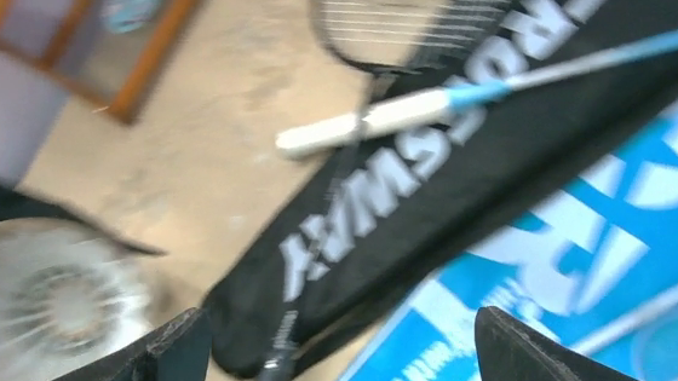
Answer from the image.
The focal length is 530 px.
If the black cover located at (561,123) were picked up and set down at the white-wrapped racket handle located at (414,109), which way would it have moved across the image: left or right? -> left
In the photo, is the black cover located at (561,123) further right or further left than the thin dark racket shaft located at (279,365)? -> right
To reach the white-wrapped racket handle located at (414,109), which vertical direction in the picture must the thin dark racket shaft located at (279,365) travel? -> up
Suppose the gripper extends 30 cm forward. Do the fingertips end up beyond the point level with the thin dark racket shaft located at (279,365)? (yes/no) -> Yes
